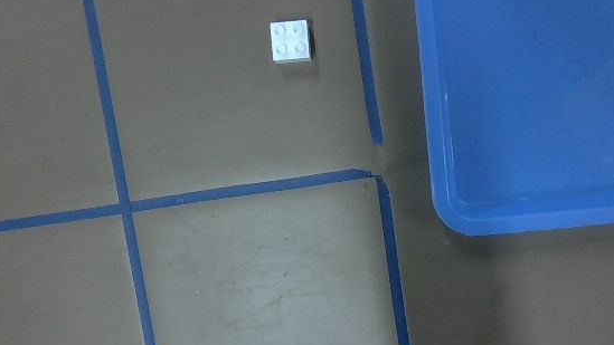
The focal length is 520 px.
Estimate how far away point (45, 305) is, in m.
0.495
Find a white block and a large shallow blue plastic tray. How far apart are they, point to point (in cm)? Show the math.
White block: at (289, 37), depth ≈ 45.4 cm
Large shallow blue plastic tray: at (555, 26), depth ≈ 45.1 cm
Gap in the image plane ≈ 23.2 cm
Depth gap = 45.4 - 45.1 = 0.3 cm
Total distance = sqrt(gap in the image plane^2 + depth gap^2) = sqrt(23.2^2 + 0.3^2) = 23.2 cm
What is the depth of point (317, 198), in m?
0.474
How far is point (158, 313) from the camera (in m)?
0.491
